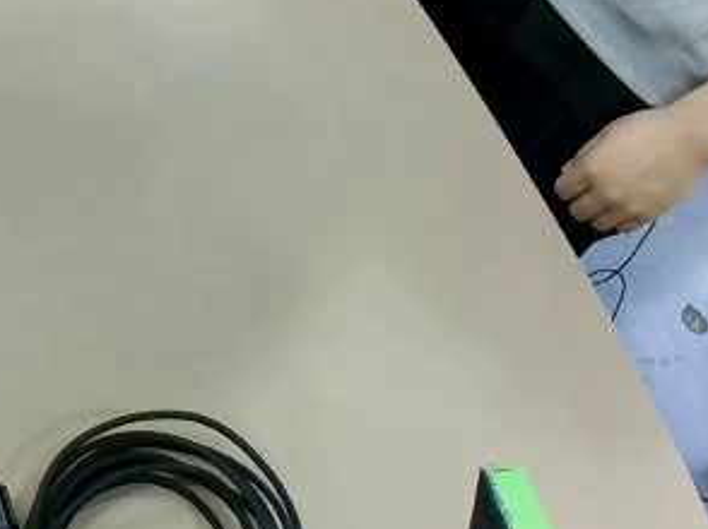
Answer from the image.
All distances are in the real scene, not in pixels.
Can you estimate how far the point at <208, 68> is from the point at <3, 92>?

About 13.6 cm.

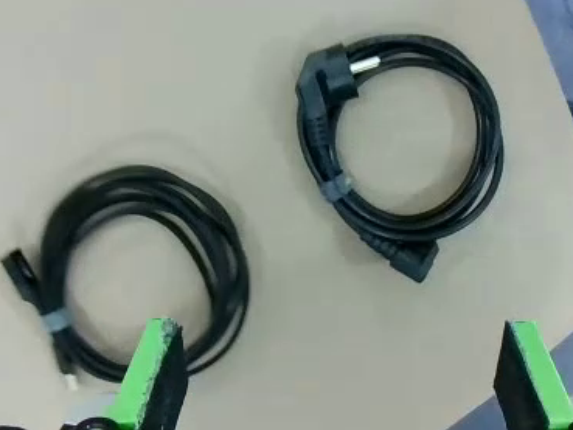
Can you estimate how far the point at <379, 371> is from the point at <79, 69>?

About 29.6 cm.

